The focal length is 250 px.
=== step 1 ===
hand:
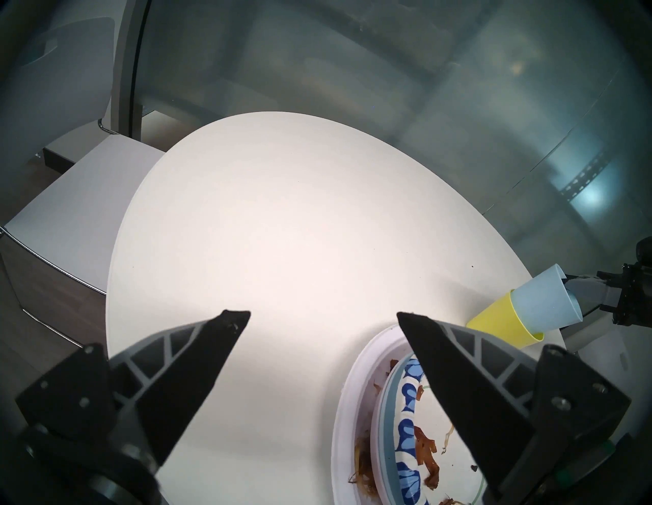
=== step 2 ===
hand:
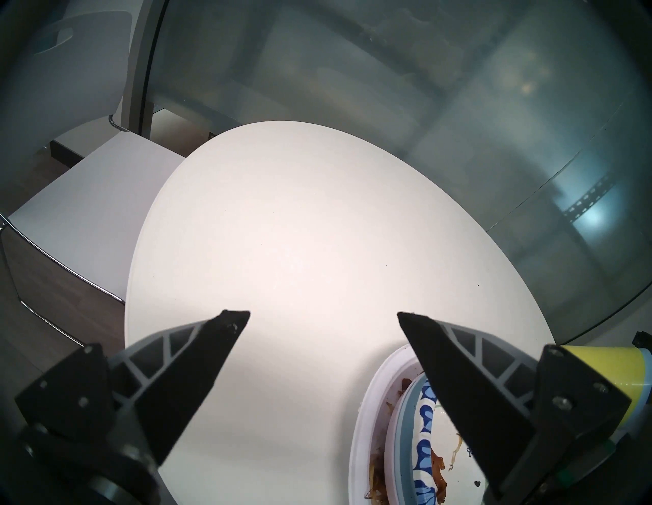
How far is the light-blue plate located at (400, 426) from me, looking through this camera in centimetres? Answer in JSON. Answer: {"answer_cm": 17.2}
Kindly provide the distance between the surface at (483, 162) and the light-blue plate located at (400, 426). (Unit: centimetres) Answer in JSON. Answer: {"answer_cm": 86.3}
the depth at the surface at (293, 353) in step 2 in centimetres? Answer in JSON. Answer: {"answer_cm": 20.8}
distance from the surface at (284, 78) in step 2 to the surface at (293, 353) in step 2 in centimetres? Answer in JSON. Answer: {"answer_cm": 77.9}
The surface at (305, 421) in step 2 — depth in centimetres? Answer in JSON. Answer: {"answer_cm": 17.9}
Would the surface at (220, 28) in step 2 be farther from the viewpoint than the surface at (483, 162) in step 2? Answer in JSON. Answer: {"answer": false}
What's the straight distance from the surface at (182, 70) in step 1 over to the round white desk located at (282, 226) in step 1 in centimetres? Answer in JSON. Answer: {"answer_cm": 78.0}
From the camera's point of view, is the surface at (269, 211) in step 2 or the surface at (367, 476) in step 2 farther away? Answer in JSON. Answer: {"answer": "surface at (269, 211) in step 2"}
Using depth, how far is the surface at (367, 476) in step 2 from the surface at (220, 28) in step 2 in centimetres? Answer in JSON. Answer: {"answer_cm": 97.8}
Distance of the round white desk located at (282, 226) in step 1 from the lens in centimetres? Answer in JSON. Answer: {"answer_cm": 29.4}
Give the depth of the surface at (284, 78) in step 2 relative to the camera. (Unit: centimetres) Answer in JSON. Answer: {"answer_cm": 68.9}
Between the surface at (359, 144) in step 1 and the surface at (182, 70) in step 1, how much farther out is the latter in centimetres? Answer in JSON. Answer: {"answer_cm": 10.8}
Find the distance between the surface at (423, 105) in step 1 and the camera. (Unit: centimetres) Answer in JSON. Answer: {"answer_cm": 69.4}
